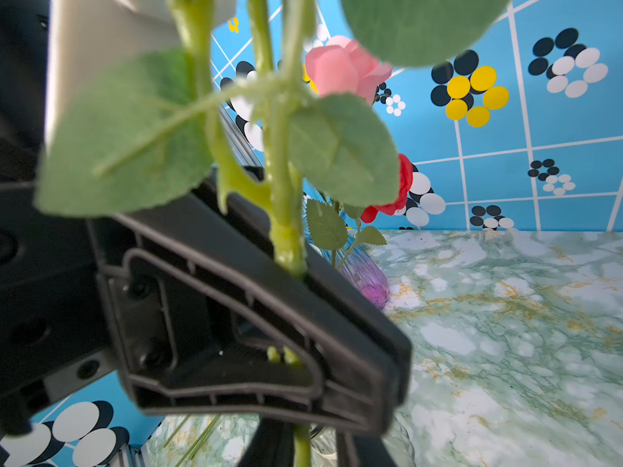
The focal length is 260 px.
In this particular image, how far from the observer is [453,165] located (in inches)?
19.50

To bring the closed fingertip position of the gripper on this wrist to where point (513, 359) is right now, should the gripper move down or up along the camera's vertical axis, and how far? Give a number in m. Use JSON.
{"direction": "down", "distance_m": 0.114}

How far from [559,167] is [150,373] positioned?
21.83 inches

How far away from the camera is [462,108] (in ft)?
1.397

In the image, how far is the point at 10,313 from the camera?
6.3 cm

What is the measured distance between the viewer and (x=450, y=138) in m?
0.466

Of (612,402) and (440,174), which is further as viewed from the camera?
(440,174)

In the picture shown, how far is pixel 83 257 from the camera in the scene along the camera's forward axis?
7.0cm

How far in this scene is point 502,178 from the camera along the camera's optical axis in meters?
0.462

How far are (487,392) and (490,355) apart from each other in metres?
0.051

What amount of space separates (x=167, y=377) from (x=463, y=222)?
612 millimetres

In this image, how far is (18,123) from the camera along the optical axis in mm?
108

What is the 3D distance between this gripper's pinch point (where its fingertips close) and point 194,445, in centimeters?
61.3

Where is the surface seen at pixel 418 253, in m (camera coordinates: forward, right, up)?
(0.595, 0.242, -0.042)

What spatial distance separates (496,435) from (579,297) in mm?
223

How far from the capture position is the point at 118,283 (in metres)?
0.070

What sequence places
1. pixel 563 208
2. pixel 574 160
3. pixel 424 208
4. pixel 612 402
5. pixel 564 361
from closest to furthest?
pixel 612 402 < pixel 564 361 < pixel 574 160 < pixel 563 208 < pixel 424 208

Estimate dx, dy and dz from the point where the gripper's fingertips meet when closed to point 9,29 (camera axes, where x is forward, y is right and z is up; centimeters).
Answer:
(0.3, -11.8, 12.3)

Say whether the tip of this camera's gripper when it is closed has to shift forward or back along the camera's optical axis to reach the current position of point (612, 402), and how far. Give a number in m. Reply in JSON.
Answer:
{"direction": "forward", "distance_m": 0.200}

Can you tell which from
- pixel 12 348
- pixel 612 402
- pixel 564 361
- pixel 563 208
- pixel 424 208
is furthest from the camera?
pixel 424 208

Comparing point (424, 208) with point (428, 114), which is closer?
point (428, 114)

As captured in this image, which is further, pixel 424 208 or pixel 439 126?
pixel 424 208

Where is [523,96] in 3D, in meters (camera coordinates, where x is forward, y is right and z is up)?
(0.375, 0.304, 0.184)

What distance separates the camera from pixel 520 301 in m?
0.419

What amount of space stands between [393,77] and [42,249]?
0.504m

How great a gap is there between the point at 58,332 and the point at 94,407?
0.787 m

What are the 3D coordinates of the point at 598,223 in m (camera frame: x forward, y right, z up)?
(0.424, 0.460, 0.015)
